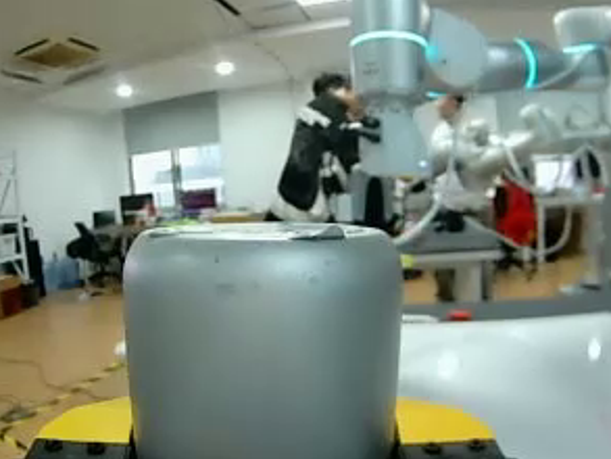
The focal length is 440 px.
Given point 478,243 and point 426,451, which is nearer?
point 426,451

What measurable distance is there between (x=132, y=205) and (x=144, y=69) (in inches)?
70.38

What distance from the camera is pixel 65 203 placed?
4.875 meters

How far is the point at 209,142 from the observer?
5235 mm

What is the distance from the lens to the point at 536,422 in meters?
0.382

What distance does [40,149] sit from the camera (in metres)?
4.564

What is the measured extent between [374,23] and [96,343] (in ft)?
10.367

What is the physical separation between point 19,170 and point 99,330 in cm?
244.4

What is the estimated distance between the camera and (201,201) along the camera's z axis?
5.303m

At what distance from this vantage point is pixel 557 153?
5.284ft

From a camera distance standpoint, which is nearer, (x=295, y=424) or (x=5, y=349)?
(x=295, y=424)

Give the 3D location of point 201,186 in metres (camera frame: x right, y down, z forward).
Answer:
(-1.273, -0.521, 5.295)

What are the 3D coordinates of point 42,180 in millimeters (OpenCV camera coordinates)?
(-3126, -566, 4593)

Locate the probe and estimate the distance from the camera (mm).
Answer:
(263, 387), 66 mm

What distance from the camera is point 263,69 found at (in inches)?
190.45

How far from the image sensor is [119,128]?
563.5 centimetres

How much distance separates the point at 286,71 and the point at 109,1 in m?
2.510

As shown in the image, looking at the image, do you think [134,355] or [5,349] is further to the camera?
[5,349]
